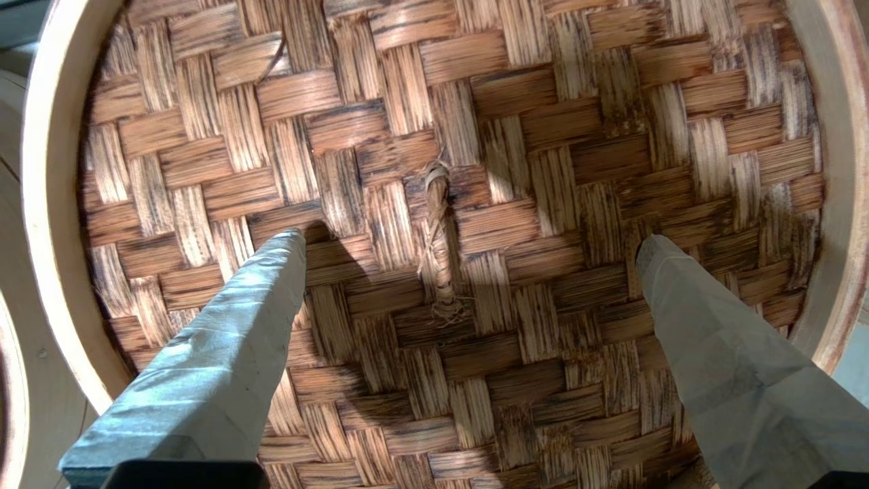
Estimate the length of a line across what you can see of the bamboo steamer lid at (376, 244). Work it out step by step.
Physical span ≈ 25.6 cm
Endpoints: (86, 244), (817, 244)
Apparent span = 817 - 86 = 731 px
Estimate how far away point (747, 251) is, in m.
0.15
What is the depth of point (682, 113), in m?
0.14
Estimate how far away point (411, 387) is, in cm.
15.5
